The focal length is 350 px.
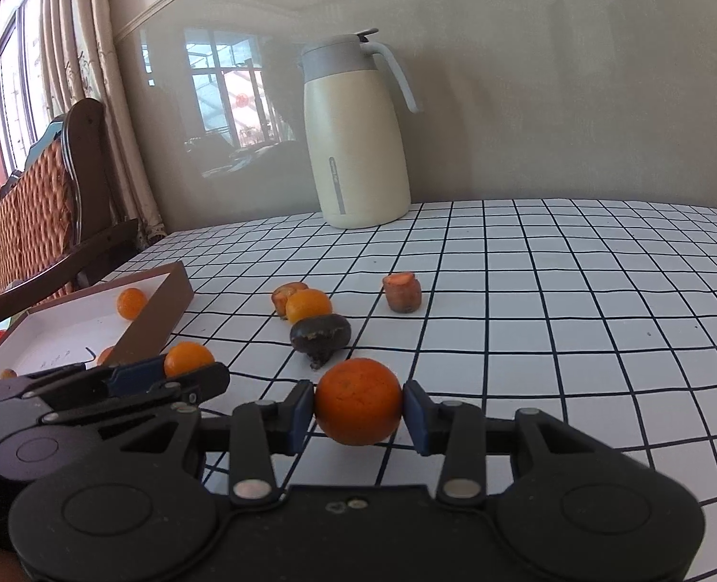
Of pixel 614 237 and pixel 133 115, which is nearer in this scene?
pixel 614 237

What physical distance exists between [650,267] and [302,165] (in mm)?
554

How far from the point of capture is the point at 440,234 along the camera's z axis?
16.46 inches

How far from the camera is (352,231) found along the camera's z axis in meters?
0.484

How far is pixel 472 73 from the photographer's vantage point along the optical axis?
0.443m

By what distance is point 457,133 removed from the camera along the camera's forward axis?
49.8 centimetres

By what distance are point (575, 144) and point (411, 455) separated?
515 millimetres

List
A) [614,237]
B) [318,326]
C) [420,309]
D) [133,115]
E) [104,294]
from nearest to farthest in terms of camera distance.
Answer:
[318,326]
[420,309]
[614,237]
[104,294]
[133,115]

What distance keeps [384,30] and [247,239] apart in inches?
15.97

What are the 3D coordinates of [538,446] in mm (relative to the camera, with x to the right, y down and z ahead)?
(41, 35, 67)

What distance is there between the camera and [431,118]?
499 mm

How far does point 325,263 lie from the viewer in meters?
0.401

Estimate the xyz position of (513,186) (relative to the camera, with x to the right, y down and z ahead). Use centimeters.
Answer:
(24.4, -16.6, 50.7)

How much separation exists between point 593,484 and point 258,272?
0.410 metres

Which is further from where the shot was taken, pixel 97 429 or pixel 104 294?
pixel 104 294

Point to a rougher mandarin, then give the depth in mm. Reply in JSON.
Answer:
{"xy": [359, 400], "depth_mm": 118}

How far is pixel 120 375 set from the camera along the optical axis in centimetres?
16.2

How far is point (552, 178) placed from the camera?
47.8 centimetres
